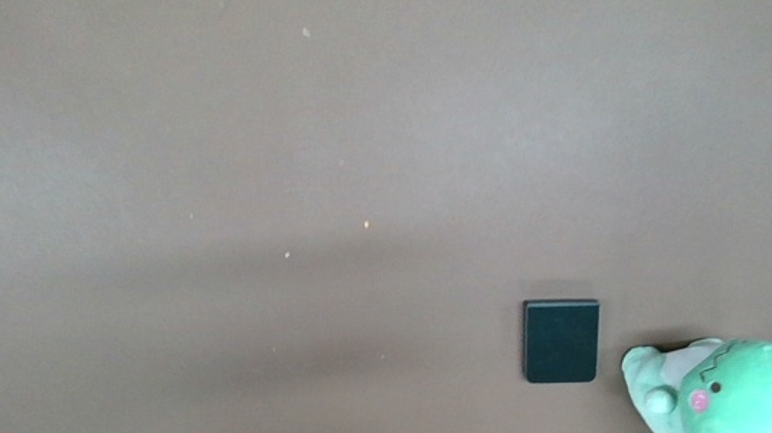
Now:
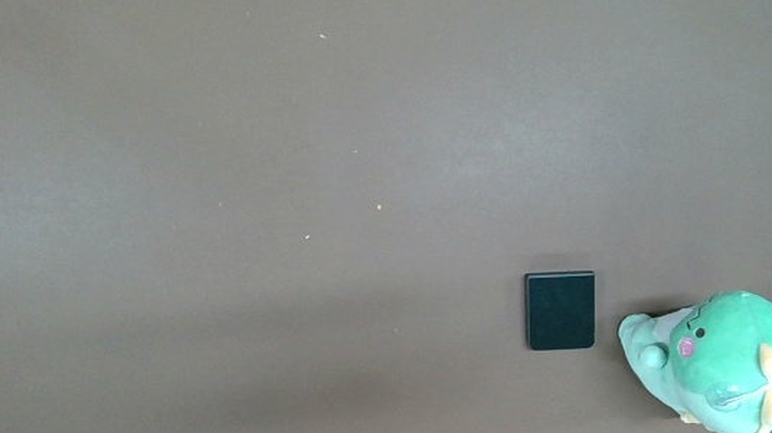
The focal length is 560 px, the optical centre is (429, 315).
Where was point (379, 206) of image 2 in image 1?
[367, 223]
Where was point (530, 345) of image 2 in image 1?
[528, 378]
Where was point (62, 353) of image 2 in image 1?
[19, 372]
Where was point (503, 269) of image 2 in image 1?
[501, 295]
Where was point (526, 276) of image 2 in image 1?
[525, 304]
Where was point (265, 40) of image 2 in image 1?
[240, 35]
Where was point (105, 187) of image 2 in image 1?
[62, 195]
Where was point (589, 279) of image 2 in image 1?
[593, 309]
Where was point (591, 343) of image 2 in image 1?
[592, 376]
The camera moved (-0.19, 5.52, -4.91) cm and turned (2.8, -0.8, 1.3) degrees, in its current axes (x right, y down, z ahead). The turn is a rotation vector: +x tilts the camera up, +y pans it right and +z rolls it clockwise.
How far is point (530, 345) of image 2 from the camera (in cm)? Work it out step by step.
Same point in image 1: (528, 378)
Lens distortion: small
Corrected for the turn = (528, 378) rotated by (-2.8, 0.8, -1.3) degrees = (539, 404)
Parallax in y = 404 - 345 = 59 px
Pixels from centre = 404 - 315 = 89 px
Depth = (focal length · move down - pixels from centre · move ahead) / parallax = (560 · 5.52 - 89 · (-4.91)) / 59 = (3091.2 - (-436.99)) / 59 = 3528.19 / 59 = 59.8 cm
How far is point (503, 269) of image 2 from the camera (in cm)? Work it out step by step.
Same point in image 1: (501, 295)
Lens distortion: small
Corrected for the turn = (501, 295) rotated by (-2.8, 0.8, -1.3) degrees = (509, 321)
Parallax in y = 321 - 269 = 52 px
Pixels from centre = 321 - 315 = 6 px
Depth = (focal length · move down - pixels from centre · move ahead) / parallax = (560 · 5.52 - 6 · (-4.91)) / 52 = (3091.2 - (-29.46)) / 52 = 3120.66 / 52 = 60.0 cm
